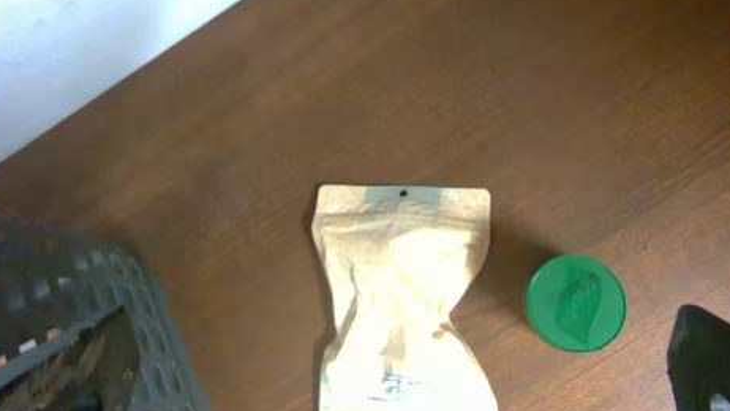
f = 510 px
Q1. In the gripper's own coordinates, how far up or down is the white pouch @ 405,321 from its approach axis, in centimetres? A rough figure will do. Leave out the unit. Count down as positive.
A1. 22

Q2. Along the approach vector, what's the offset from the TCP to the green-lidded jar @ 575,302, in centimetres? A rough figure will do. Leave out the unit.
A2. 20

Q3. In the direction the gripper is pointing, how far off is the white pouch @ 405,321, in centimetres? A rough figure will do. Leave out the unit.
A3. 24

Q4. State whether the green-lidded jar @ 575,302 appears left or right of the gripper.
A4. right

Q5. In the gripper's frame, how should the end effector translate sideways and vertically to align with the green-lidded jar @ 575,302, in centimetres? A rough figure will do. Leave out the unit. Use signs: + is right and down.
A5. [11, 17]

